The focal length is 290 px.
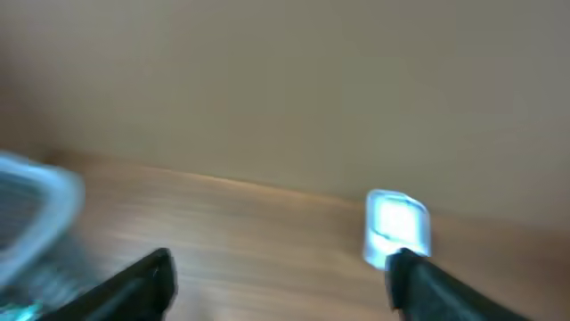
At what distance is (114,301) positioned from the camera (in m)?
0.064

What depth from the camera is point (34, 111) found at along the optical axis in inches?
27.14

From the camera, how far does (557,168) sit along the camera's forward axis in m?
0.506

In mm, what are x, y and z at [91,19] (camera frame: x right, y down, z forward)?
(-335, -245, 493)

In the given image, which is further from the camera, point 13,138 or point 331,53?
point 13,138

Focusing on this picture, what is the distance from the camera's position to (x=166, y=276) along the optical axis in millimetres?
90

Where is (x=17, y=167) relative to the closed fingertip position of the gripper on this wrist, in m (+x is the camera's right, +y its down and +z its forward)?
(-0.311, -0.027, 0.237)

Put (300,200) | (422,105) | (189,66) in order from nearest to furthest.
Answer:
1. (422,105)
2. (189,66)
3. (300,200)

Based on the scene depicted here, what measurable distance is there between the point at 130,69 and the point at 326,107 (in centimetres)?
38.1

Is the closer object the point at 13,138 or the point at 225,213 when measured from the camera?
the point at 225,213

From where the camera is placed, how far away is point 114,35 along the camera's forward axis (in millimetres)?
506

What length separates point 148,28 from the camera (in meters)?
0.485

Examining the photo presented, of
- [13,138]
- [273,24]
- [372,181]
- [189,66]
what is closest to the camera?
[273,24]

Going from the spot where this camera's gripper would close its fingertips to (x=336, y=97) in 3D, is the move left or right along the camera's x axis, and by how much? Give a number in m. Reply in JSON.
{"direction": "right", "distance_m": 0.088}

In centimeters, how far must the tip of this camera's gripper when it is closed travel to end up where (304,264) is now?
49.0

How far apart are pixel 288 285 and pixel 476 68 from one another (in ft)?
1.531

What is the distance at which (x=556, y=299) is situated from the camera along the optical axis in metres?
0.514

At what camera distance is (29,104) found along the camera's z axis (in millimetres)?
678

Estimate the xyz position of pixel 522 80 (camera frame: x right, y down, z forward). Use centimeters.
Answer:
(34.6, -11.8, 41.8)

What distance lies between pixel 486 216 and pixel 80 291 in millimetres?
735

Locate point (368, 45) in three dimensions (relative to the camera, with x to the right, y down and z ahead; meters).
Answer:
(0.123, -0.173, 0.428)

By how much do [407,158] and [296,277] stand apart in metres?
0.311

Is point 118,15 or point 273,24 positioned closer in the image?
point 273,24

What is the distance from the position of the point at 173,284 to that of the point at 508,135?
22.50 inches

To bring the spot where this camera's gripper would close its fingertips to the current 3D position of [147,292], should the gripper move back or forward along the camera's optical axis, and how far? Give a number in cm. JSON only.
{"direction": "back", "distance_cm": 1.7}

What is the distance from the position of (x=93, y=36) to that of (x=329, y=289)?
62.6 centimetres

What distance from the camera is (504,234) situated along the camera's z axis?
1.998ft
